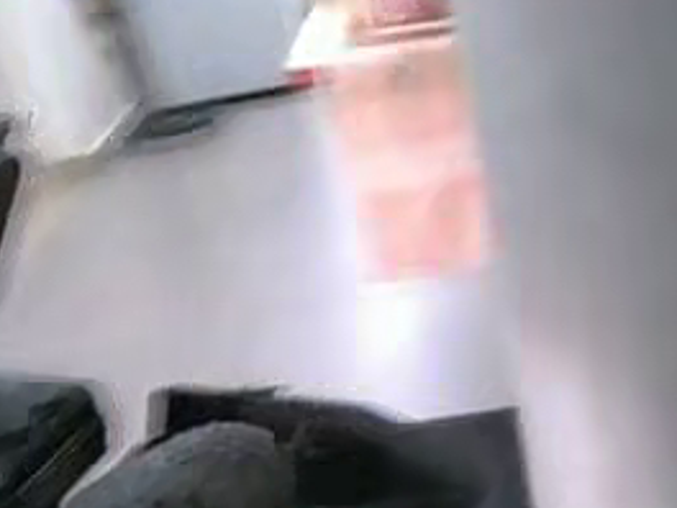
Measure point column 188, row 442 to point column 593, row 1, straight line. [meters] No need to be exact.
0.05 m
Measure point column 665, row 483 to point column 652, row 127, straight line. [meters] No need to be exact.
0.02 m
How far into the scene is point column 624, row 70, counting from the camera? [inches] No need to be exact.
3 in
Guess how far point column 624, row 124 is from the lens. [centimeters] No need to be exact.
7 cm
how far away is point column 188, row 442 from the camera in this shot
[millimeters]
92 mm
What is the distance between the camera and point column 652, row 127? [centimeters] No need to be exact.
6 cm
